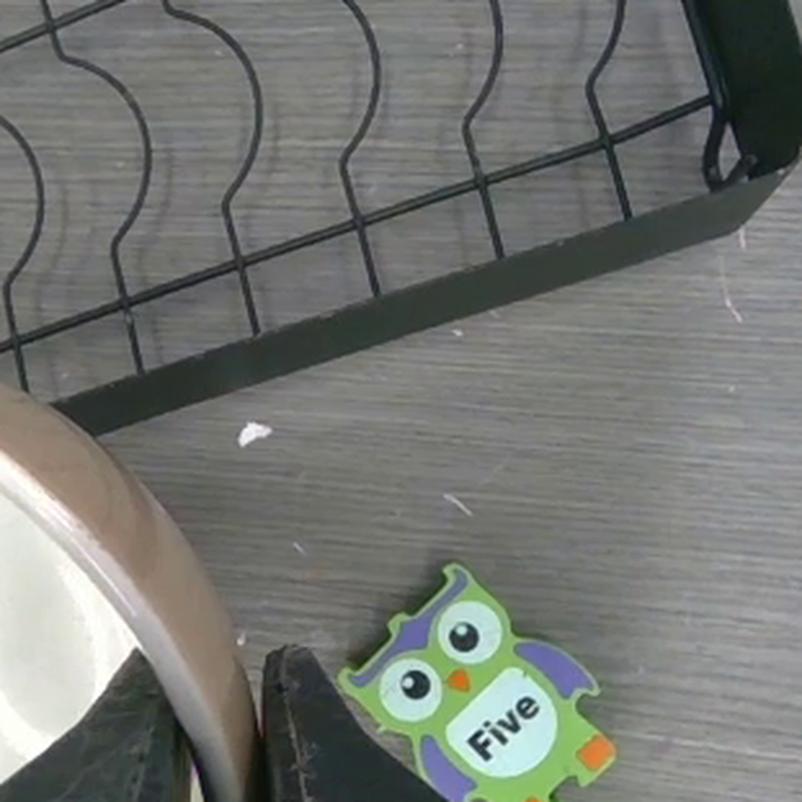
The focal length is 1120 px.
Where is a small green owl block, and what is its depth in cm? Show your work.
Position in the image: (465, 687)
Edge pixels: (397, 616), (563, 782)
Size in pixels = sqrt((563 - 397)**2 + (782 - 616)**2) = 235 px
Actual size ~ 6.4 cm
Distance = focal length * actual size / size in pixels = 1120 * 6.4 / 235 = 30.5 cm
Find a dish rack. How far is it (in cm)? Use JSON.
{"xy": [547, 148], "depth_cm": 32.7}
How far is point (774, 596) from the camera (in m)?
0.31
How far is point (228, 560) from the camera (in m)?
0.34
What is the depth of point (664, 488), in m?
0.32
